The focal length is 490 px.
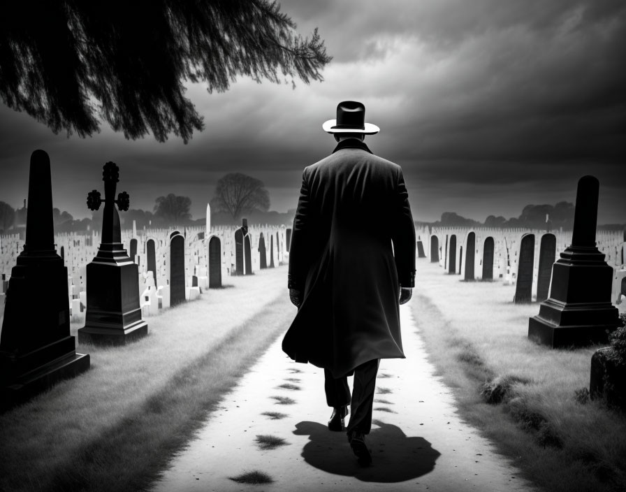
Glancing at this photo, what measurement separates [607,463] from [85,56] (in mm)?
4294

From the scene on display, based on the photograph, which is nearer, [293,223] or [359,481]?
[359,481]

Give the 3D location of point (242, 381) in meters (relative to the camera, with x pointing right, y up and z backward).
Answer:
(-0.68, -1.29, -4.64)

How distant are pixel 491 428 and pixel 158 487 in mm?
2256

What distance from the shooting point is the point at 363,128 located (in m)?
3.20

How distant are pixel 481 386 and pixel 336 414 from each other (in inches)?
65.5

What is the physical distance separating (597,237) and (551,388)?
18033mm

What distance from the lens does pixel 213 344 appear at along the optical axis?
5848 mm

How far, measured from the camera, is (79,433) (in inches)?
128

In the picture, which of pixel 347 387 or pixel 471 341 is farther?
pixel 471 341

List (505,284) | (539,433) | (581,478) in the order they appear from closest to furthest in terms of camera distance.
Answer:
(581,478) → (539,433) → (505,284)

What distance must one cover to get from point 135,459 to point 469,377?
3195 mm

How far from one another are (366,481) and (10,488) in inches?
74.8

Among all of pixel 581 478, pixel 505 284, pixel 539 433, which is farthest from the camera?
pixel 505 284

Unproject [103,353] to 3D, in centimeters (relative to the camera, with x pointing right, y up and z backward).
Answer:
(-232, -119, -538)

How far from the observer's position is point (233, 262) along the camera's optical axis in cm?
1486

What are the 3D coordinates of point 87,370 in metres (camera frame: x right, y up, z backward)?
(-2.22, -1.23, -4.79)

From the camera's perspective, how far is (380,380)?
474 cm

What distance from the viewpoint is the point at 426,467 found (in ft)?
9.44

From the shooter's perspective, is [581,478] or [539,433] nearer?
[581,478]

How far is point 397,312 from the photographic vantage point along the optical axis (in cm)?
304

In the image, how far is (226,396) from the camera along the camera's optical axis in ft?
13.7

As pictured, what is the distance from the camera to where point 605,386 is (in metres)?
3.52
